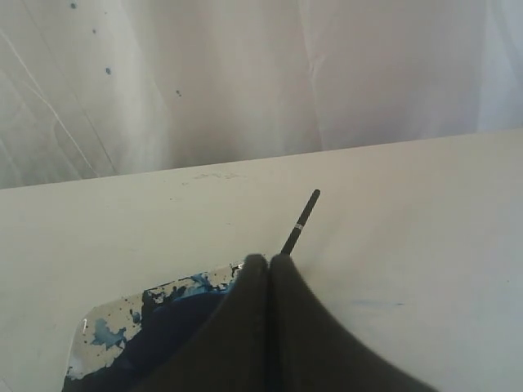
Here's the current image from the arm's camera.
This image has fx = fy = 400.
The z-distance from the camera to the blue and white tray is 43.3 centimetres.
